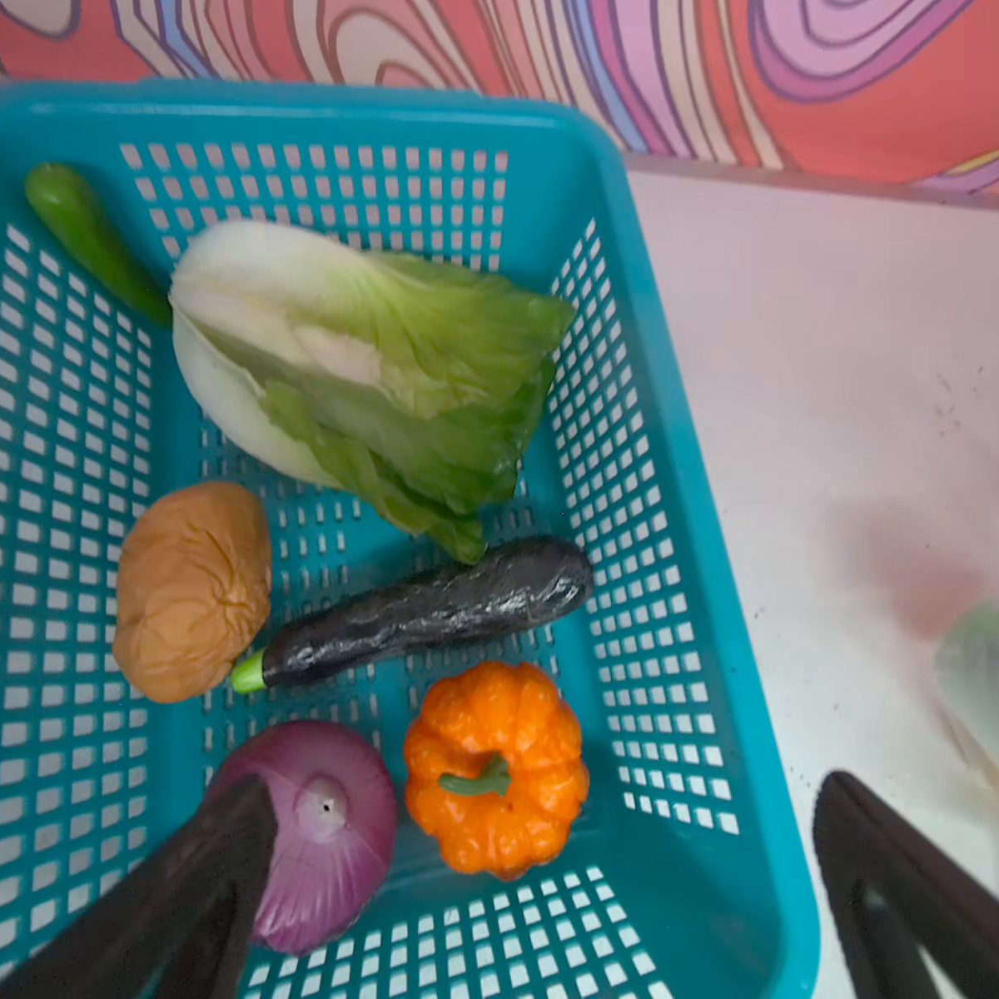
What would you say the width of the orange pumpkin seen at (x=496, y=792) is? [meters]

0.071 m

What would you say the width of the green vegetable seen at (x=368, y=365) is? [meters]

0.101 m

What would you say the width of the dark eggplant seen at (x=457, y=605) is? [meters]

0.030 m

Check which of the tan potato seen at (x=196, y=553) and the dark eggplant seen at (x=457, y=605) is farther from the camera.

The dark eggplant

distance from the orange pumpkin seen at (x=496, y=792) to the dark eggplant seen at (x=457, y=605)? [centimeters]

7.3 cm

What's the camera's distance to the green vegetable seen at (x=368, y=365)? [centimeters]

21.8 cm

